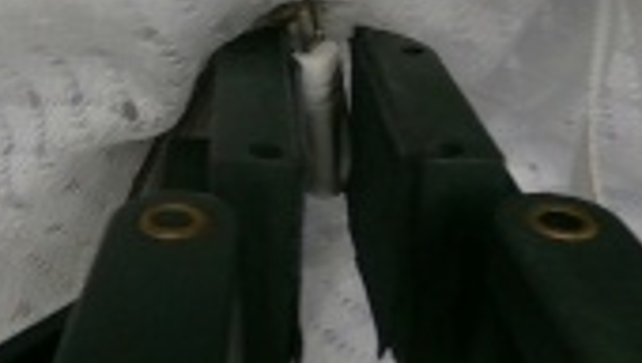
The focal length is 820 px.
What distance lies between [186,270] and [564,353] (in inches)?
0.98

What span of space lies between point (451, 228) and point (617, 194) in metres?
0.09

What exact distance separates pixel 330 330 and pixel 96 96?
52 millimetres

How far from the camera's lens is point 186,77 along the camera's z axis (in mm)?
97

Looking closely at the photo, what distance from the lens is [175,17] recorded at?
9.7cm

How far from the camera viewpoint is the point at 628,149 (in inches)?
5.71

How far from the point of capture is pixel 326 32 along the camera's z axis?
103 mm

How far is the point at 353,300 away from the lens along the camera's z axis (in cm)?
12.9

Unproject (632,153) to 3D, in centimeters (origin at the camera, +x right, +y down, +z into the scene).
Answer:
(5.4, -0.5, 14.6)

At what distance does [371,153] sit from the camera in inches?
3.13

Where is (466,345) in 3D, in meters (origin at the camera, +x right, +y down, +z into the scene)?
(0.012, 0.013, 0.071)

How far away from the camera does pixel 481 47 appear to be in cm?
11.9

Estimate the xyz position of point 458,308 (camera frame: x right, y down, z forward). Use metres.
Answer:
(0.011, 0.010, 0.070)

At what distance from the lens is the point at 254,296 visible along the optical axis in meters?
0.07

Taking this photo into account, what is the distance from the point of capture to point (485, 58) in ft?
0.40
